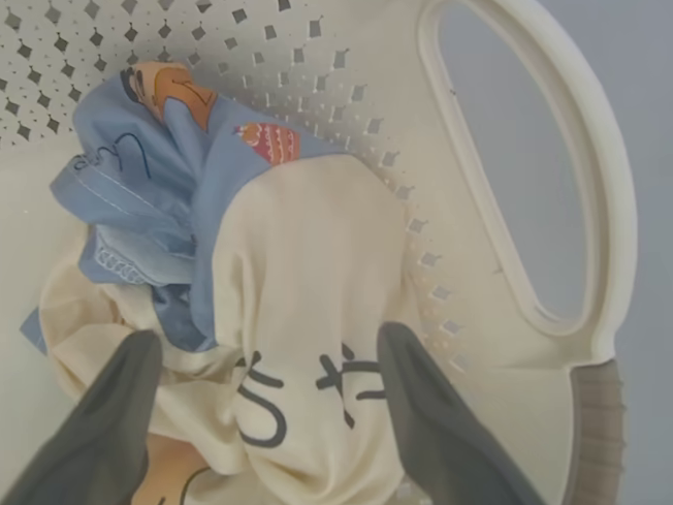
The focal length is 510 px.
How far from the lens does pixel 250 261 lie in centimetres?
12.6

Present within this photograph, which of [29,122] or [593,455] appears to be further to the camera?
[29,122]

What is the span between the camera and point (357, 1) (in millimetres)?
145

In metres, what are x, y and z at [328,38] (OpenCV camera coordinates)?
(-0.002, -0.064, 0.156)

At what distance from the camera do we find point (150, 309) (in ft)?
0.507

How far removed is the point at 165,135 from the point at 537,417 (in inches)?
5.19

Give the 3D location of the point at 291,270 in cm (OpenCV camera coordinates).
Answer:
(-1.1, 0.5, 13.0)

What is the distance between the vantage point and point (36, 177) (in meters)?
0.205

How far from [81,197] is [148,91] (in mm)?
39

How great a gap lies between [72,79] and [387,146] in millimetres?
119

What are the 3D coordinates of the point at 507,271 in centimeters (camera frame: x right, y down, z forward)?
(4.7, 0.6, 14.4)

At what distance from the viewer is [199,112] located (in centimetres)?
15.2

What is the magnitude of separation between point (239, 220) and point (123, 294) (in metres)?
0.057

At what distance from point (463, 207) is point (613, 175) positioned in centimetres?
4.1

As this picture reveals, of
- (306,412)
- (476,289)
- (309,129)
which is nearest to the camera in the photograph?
(306,412)

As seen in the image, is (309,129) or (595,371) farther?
(309,129)

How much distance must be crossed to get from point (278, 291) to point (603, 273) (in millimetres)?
77

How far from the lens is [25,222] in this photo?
205 millimetres

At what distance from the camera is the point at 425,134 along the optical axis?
0.151 metres

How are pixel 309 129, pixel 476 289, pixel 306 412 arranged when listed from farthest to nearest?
1. pixel 309 129
2. pixel 476 289
3. pixel 306 412

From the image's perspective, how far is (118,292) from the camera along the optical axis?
158 millimetres

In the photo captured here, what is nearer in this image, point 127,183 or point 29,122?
point 127,183

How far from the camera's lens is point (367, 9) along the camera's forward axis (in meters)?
0.144
